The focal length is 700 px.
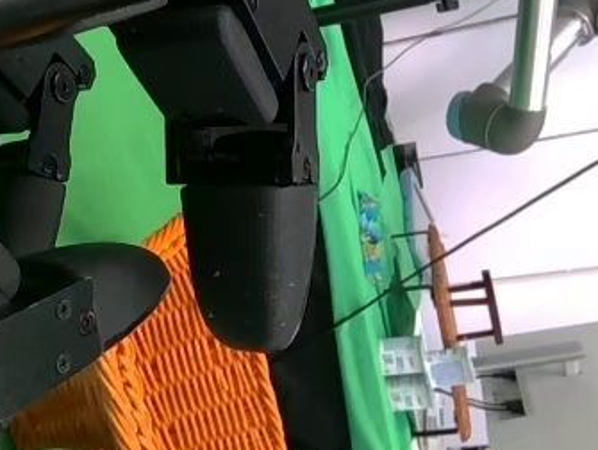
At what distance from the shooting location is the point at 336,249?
920 mm

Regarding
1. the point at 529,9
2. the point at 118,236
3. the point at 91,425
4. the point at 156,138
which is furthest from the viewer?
the point at 529,9

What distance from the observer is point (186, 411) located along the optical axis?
18.26 inches

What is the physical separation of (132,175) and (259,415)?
0.606 ft

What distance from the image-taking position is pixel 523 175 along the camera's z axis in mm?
2062

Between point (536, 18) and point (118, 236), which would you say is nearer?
point (118, 236)

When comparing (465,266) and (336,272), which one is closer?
(336,272)

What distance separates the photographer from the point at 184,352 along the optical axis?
458 mm

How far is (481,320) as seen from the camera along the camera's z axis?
1640 millimetres

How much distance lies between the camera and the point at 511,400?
4.882 ft

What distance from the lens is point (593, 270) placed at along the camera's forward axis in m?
2.049

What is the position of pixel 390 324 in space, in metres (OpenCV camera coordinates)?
(0.138, 0.151, 1.117)

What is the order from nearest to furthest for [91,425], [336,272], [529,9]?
[91,425], [336,272], [529,9]

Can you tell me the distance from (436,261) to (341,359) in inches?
10.52

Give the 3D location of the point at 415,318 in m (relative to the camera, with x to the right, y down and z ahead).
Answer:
(0.182, 0.147, 1.153)

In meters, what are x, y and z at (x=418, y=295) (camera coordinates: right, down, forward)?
(0.199, 0.117, 1.220)

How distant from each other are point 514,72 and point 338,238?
709 millimetres

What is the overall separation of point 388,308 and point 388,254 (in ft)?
0.356

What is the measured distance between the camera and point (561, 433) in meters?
1.358

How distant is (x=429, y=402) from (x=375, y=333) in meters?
0.125

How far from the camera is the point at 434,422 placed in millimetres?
1139

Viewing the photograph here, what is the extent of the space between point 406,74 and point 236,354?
1616 mm

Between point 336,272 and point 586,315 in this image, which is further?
point 586,315
